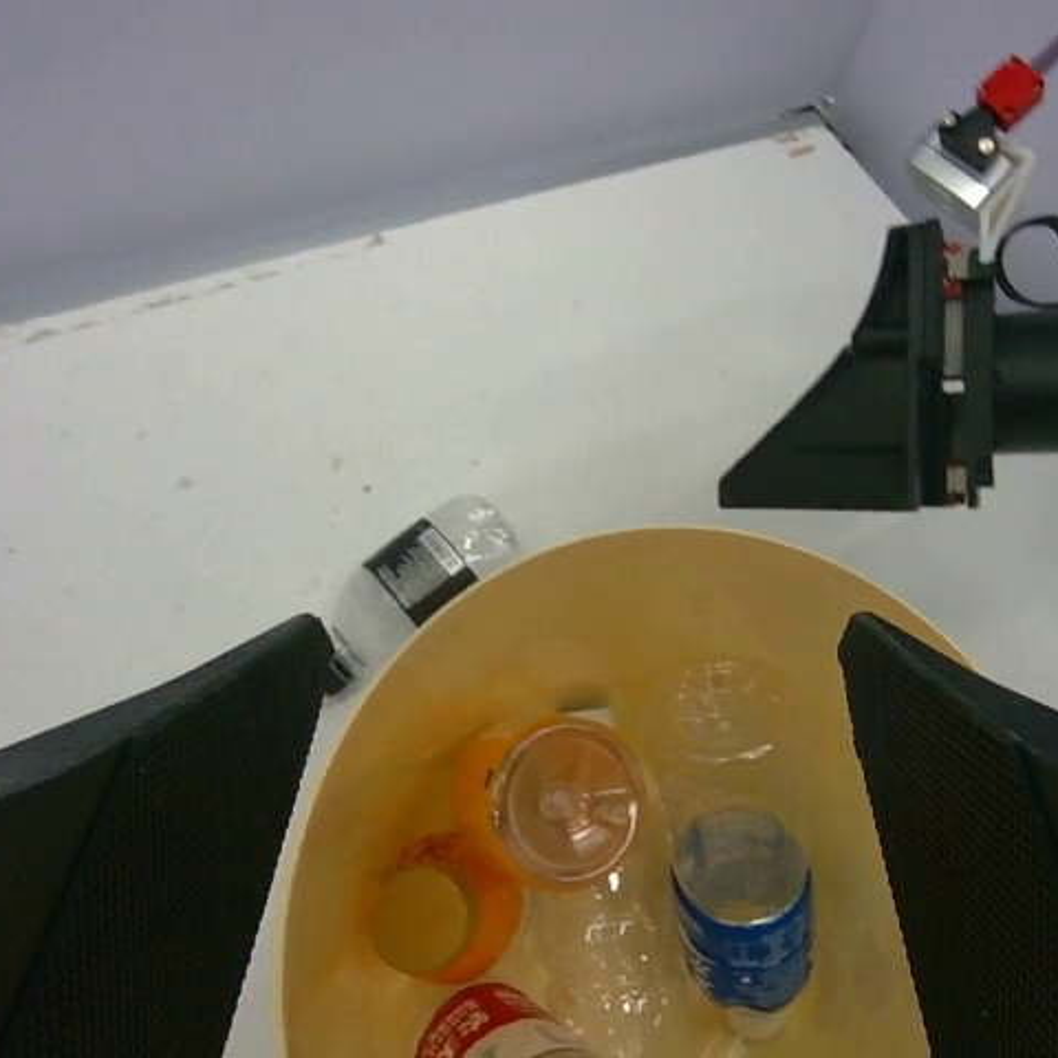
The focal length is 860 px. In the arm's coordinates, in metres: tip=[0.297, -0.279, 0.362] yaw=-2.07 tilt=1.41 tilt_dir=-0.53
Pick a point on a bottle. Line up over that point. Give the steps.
Bottle: at (719, 732)
Where the gripper would land: (499, 912)
Error right in the image ≈ 0.083 m
Error up in the image ≈ 0.062 m
Image right, in the arm's axes = (cos(yaw), sin(yaw)) = (cos(-2.07), sin(-2.07)) = (-0.479, -0.878)
Image up, in the arm's axes = (-sin(yaw), cos(yaw)) = (0.878, -0.479)
Move = error right * image right + error up * image up = 0.083 * (-0.479, -0.878) + 0.062 * (0.878, -0.479) = (0.015, -0.103) m
New position = tip + move = (0.297, -0.279) + (0.015, -0.103) = (0.312, -0.382) m
Length of the move = sqrt(0.015^2 + (-0.103)^2) = 0.104 m
Already lined up (within 0.02 m)? 0.104 >= 0.02, so no
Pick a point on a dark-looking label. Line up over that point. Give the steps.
Dark-looking label: at (419, 567)
Where the gripper would land: (499, 912)
Error right in the image ≈ -0.052 m
Error up in the image ≈ 0.175 m
Image right, in the arm's axes = (cos(yaw), sin(yaw)) = (cos(-2.07), sin(-2.07)) = (-0.479, -0.878)
Image up, in the arm's axes = (-sin(yaw), cos(yaw)) = (0.878, -0.479)
Move = error right * image right + error up * image up = -0.052 * (-0.479, -0.878) + 0.175 * (0.878, -0.479) = (0.179, -0.038) m
New position = tip + move = (0.297, -0.279) + (0.179, -0.038) = (0.476, -0.317) m
Length of the move = sqrt(0.179^2 + (-0.038)^2) = 0.183 m
Already lined up (within 0.02 m)? 0.183 >= 0.02, so no
